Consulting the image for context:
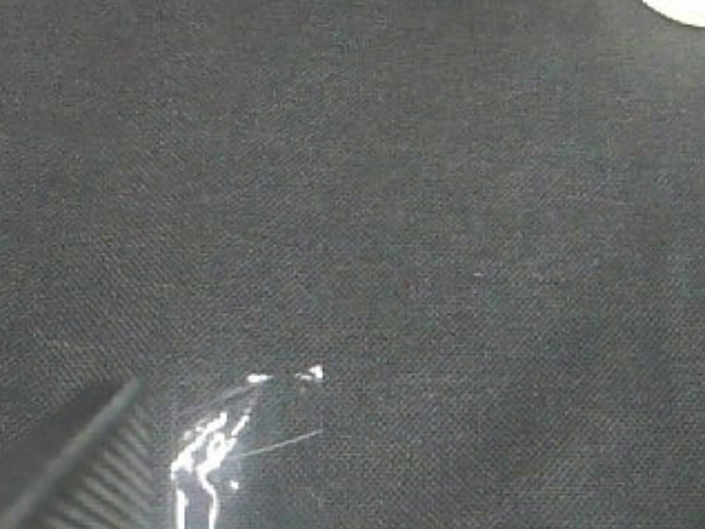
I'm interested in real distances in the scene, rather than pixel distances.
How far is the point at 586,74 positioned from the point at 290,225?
12.8cm

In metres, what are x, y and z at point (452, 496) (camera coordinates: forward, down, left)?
(0.343, 0.070, -0.031)

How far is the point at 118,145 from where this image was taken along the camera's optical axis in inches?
15.93

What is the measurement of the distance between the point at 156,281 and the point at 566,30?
0.183 m

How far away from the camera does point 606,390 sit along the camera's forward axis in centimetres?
35.6

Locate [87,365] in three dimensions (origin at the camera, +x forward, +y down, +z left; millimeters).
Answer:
(366, 31, 83)

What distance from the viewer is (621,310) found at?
369mm

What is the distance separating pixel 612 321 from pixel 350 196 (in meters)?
0.100

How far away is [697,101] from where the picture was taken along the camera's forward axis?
0.408 m

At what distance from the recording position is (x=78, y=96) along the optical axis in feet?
1.364

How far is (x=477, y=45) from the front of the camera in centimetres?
42.2

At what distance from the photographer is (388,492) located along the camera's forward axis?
0.344m

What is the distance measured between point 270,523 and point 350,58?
17.5cm

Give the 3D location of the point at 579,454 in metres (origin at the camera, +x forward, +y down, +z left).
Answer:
(0.347, 0.059, -0.070)

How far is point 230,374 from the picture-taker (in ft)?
1.190

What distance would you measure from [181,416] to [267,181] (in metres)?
0.089

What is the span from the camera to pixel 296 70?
0.419 metres

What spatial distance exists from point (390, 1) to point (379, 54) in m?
0.027
